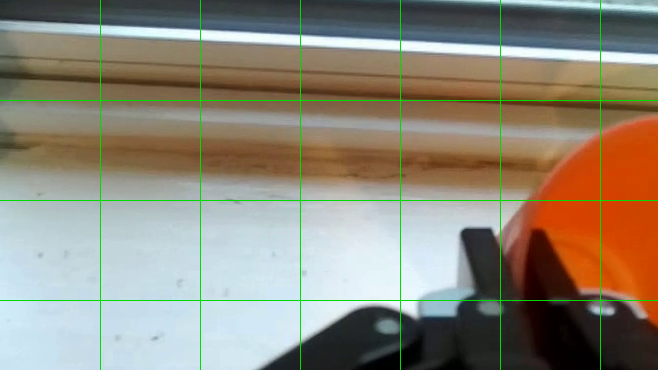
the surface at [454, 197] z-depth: 271 millimeters
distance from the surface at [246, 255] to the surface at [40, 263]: 71 millimeters
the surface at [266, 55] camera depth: 247 millimeters
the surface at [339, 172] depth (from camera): 274 millimeters
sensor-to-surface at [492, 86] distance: 257 millimeters
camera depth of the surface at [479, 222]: 267 millimeters
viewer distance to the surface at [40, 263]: 260 millimeters
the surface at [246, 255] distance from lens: 261 millimeters
